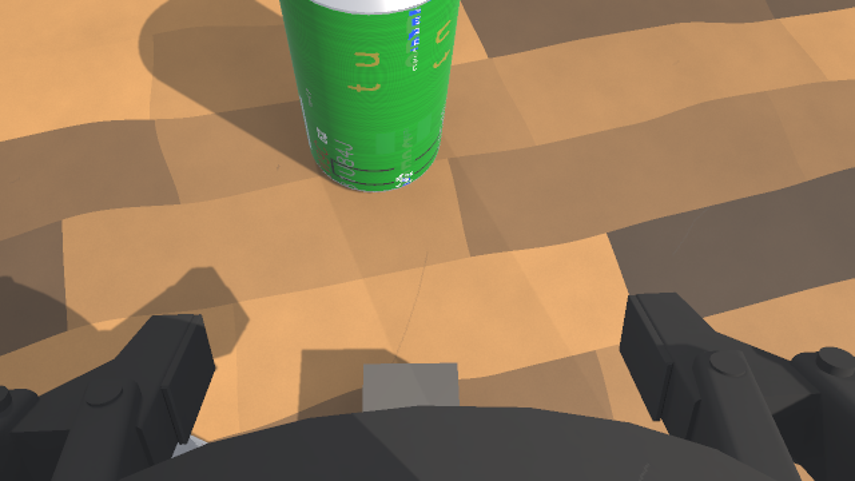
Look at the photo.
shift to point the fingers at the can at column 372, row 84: Left by 13 millimetres / up by 3 millimetres.
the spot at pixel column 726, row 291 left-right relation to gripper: Right.
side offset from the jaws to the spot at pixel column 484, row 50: Right by 44 millimetres.
